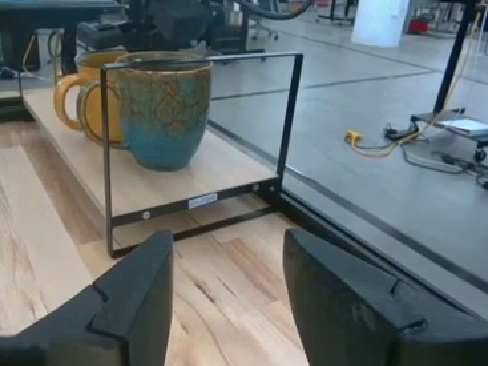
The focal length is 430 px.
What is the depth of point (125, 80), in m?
0.422
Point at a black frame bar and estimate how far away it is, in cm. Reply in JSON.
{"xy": [263, 188], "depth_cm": 48.2}
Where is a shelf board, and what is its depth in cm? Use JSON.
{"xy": [222, 168], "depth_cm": 49.9}
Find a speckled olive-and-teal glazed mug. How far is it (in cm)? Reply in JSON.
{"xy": [164, 92], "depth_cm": 41.9}
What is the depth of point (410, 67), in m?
5.144
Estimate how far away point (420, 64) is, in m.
5.210
